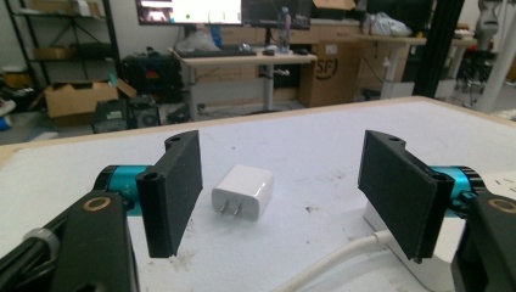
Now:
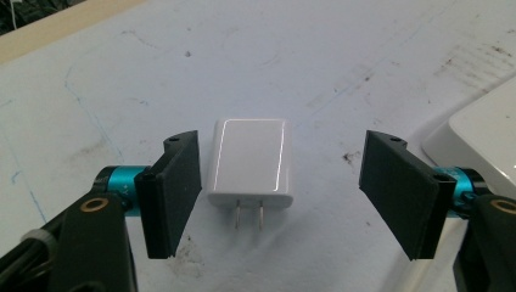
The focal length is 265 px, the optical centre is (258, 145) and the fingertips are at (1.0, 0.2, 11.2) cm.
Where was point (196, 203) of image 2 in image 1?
[197, 203]
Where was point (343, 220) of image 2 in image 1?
[291, 236]
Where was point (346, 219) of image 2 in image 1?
[293, 236]
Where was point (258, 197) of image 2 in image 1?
[240, 199]
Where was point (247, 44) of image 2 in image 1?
[270, 150]
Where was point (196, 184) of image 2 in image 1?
[197, 184]
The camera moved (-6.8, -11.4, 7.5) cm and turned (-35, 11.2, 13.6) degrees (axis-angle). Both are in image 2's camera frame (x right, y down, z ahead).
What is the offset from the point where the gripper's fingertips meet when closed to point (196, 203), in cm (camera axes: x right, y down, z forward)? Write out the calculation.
In image 1: (197, 203)
Lens distortion: small
Without the rotation = (197, 203) rotated by (35, -11.2, -13.6) degrees = (131, 56)
Disparity in y = 56 - 203 = -147 px
Pixels from centre = 56 - 145 = -89 px
Depth = (focal length * move down - pixels from centre * move ahead) / disparity = (265 * (-11.4) - (-89) * 7.5) / (-147) = (-3021 - (-667.5)) / (-147) = -2353.5 / (-147) = 16.0 cm
Right of the camera = (x - centre x) * depth / focal length = (196 - 258) * 16.0 / 265 = -3.7 cm
Down from the camera = (y - centre y) * depth / focal length = (203 - 145) * 16.0 / 265 = 3.5 cm
Offset = (right, down, depth) - fingertips = (-3.7, 3.5, 16.0) - (1.0, 0.2, 11.2) = (-4.7, 3.3, 4.8) cm
If I closed now, would that point be between the fingertips? no
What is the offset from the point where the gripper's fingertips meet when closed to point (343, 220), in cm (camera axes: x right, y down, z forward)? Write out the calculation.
In image 1: (291, 236)
Lens distortion: small
Without the rotation = (291, 236) rotated by (35, -11.2, -13.6) degrees = (238, 66)
Disparity in y = 66 - 220 = -154 px
Pixels from centre = 66 - 145 = -79 px
Depth = (focal length * move down - pixels from centre * move ahead) / disparity = (265 * (-11.4) - (-79) * 7.5) / (-154) = (-3021 - (-592.5)) / (-154) = -2428.5 / (-154) = 15.8 cm
Right of the camera = (x - centre x) * depth / focal length = (343 - 258) * 15.8 / 265 = 5.1 cm
Down from the camera = (y - centre y) * depth / focal length = (220 - 145) * 15.8 / 265 = 4.5 cm
Offset = (right, down, depth) - fingertips = (5.1, 4.5, 15.8) - (1.0, 0.2, 11.2) = (4.1, 4.3, 4.6) cm
If I closed now, would that point be between the fingertips? no
